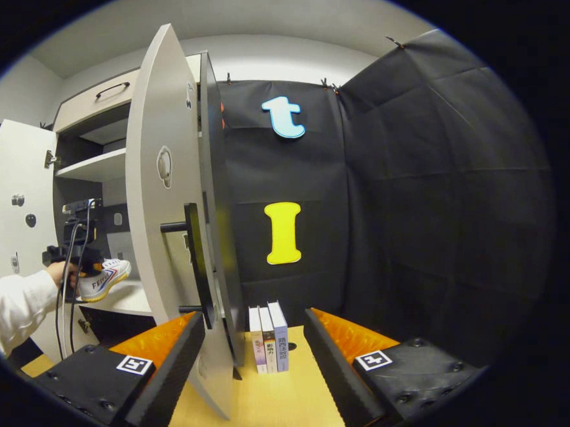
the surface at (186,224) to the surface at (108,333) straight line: 73.5 cm
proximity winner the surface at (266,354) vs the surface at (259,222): the surface at (266,354)
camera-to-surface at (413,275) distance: 72.8 cm
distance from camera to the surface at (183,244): 22.9 cm
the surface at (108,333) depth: 40.1 cm
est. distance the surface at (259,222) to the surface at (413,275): 76.1 cm
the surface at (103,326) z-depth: 40.5 cm
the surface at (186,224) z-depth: 16.3 cm
